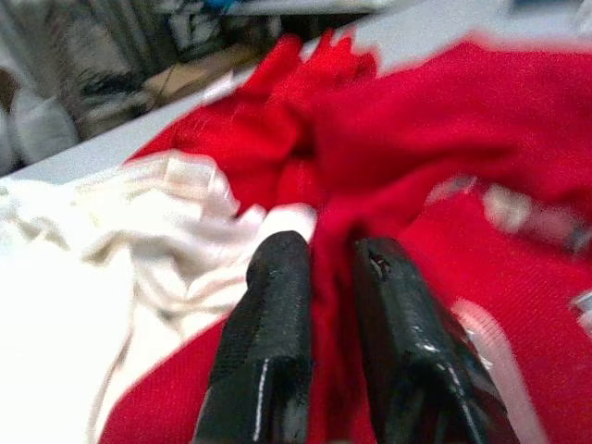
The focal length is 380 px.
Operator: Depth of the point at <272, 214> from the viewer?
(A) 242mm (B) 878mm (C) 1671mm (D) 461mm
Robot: (A) 242mm
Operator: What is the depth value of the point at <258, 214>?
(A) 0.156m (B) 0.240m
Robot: (B) 0.240m
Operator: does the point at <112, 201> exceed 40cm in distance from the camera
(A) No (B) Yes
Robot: (A) No
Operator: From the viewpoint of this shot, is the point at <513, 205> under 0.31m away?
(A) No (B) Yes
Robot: (B) Yes
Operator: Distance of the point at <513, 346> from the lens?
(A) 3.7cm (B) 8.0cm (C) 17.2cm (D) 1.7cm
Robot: (B) 8.0cm
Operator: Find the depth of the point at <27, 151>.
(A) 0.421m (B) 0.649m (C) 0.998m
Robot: (C) 0.998m
